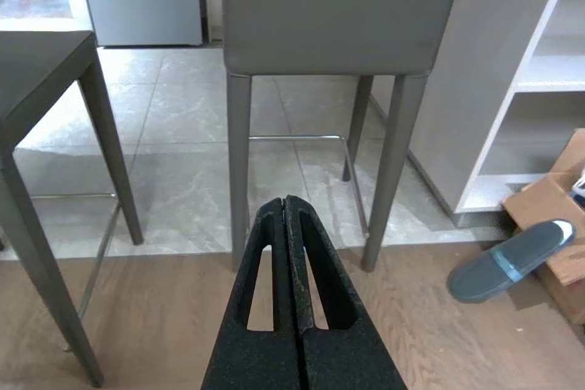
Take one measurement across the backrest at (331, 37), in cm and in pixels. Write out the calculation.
Physical size: about 36.6 cm
Endpoints: (224, 37), (441, 37)
Size in pixels = 441 - 224 = 217 px
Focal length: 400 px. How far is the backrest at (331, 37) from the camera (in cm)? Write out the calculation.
Distance = focal length * physical size / size in pixels = 400 * 36.6 / 217 = 67.5 cm
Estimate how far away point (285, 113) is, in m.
1.719
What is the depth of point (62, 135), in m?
1.564
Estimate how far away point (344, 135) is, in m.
1.589
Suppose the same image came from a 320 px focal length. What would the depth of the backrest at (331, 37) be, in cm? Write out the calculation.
Distance = focal length * physical size / size in pixels = 320 * 36.6 / 217 = 54.0 cm
